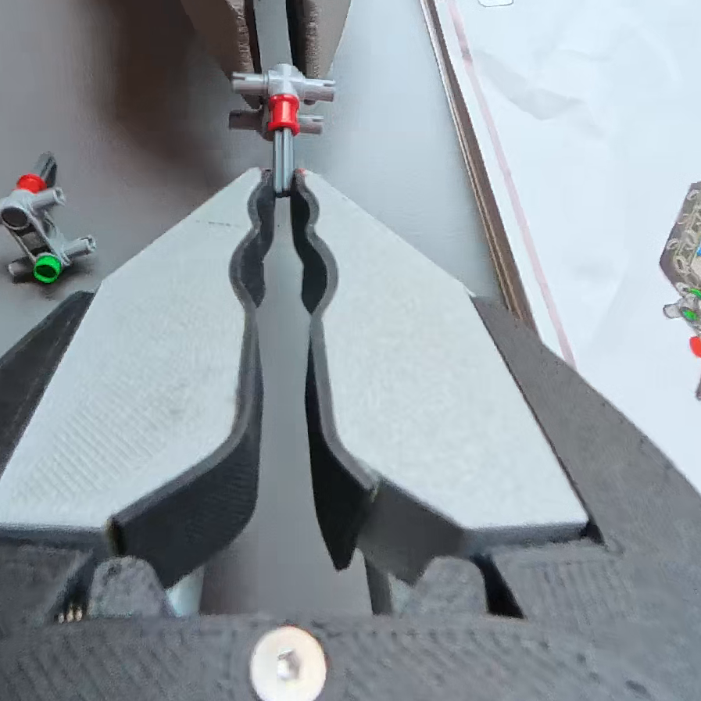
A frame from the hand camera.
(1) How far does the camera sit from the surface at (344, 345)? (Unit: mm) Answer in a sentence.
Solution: In camera coordinates, the surface at (344, 345) has a depth of 89 millimeters.
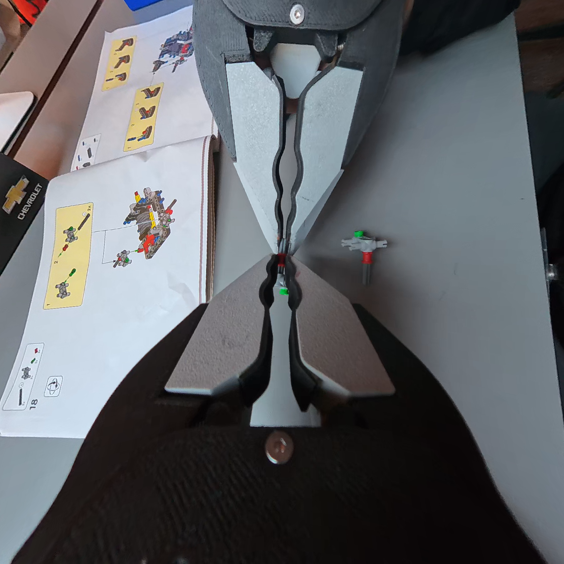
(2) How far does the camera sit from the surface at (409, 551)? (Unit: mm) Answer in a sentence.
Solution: In camera coordinates, the surface at (409, 551) has a depth of 38 millimeters.
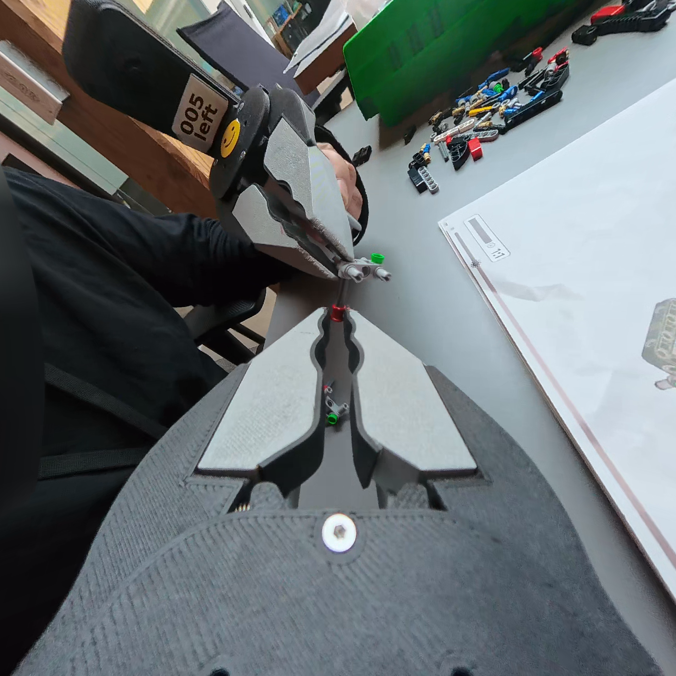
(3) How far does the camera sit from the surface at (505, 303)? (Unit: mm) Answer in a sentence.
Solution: In camera coordinates, the surface at (505, 303) has a depth of 166 millimeters.
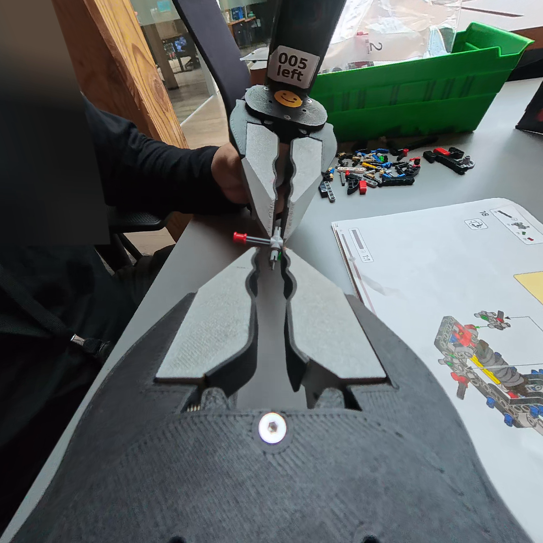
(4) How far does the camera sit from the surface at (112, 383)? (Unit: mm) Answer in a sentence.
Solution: In camera coordinates, the surface at (112, 383) has a depth of 62 millimeters.
